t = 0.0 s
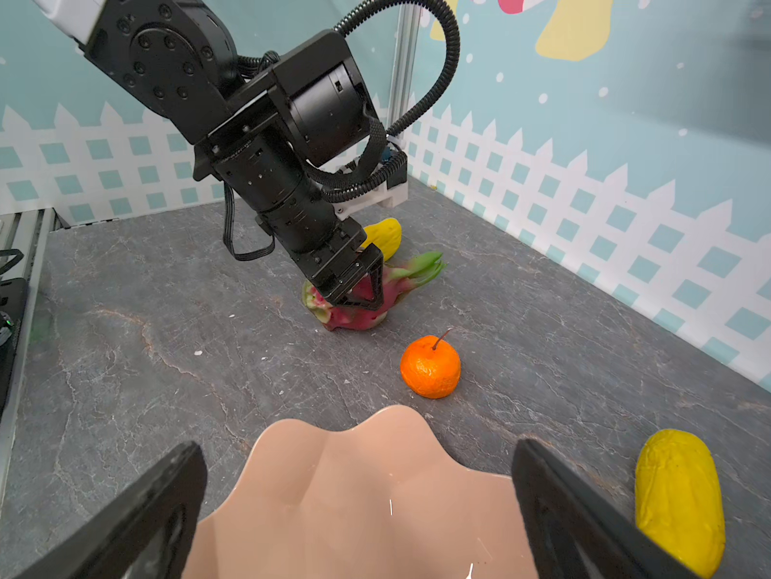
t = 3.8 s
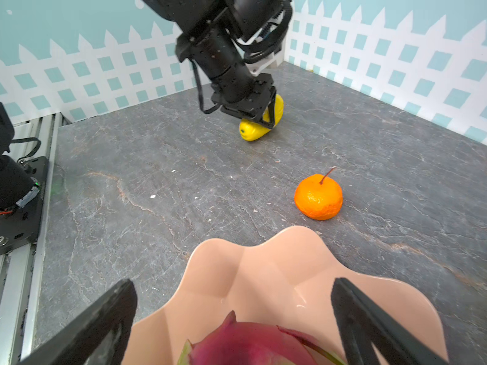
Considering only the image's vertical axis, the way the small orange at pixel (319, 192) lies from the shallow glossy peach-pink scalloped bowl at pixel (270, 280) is up.
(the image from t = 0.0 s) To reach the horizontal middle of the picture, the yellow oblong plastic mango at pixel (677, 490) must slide left.
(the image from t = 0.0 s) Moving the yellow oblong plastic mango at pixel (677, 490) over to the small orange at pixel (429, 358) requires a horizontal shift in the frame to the left.
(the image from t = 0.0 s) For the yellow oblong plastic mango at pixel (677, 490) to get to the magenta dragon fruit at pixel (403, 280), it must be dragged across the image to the left.
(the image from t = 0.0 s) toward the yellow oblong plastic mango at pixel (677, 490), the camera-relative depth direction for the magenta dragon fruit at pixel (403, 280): closer
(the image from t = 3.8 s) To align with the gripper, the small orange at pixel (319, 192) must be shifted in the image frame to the left.
